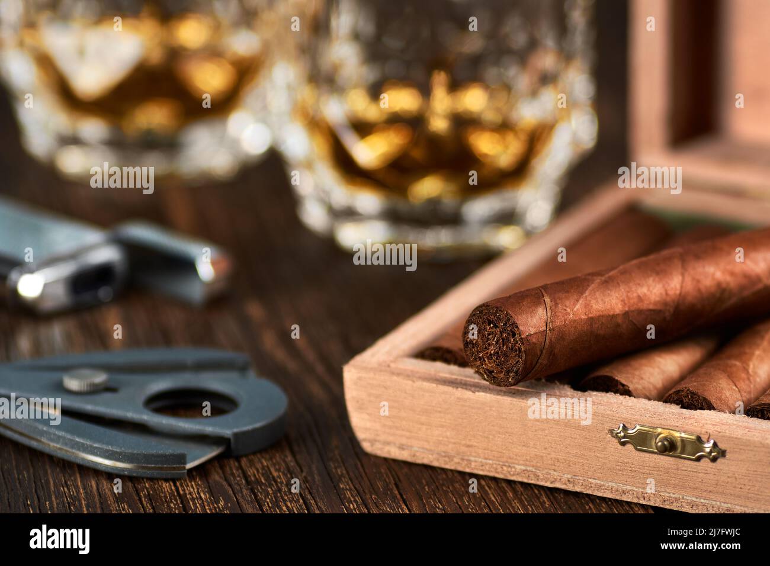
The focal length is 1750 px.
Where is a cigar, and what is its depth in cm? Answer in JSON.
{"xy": [578, 261], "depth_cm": 47.0}
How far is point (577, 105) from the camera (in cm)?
55.7
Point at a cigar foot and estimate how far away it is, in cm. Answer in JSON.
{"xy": [494, 346], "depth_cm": 39.1}
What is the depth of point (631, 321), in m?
0.41
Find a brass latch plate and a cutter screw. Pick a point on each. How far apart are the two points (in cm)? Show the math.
Brass latch plate: pixel (667, 442), depth ≈ 38.5 cm
Cutter screw: pixel (84, 380), depth ≈ 42.6 cm
Difference across the image ≈ 13.5 cm
Depth difference = 42.6 - 38.5 = 4.1 cm
Straight-line distance = √(difference across the image² + depth difference²) = √(13.5² + 4.1²) = 14.1 cm
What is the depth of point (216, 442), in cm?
41.9
